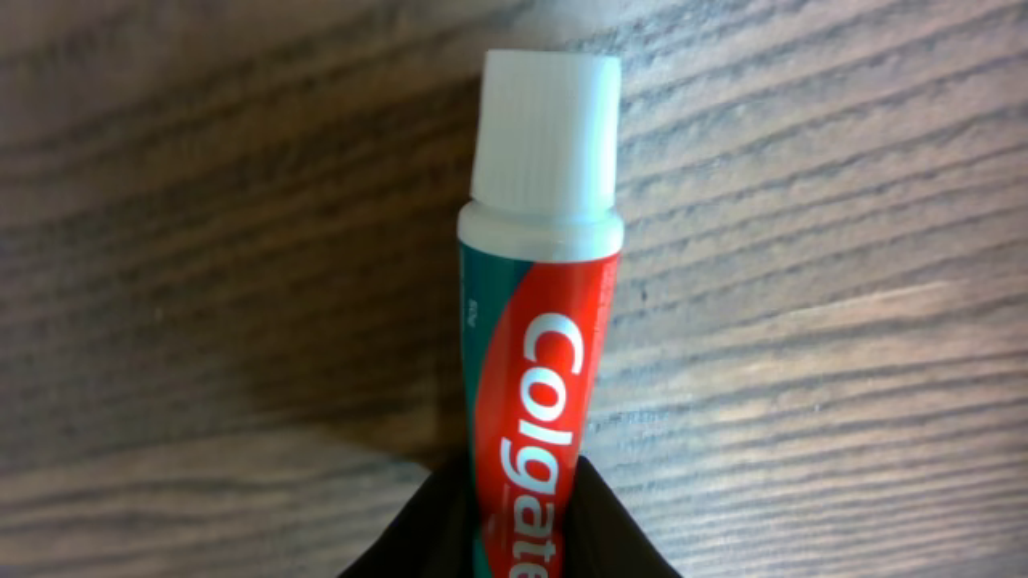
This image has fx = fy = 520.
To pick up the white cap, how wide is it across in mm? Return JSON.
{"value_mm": 18}
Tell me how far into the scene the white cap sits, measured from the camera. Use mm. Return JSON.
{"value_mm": 62}
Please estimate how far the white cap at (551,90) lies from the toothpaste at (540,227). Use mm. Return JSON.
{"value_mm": 16}
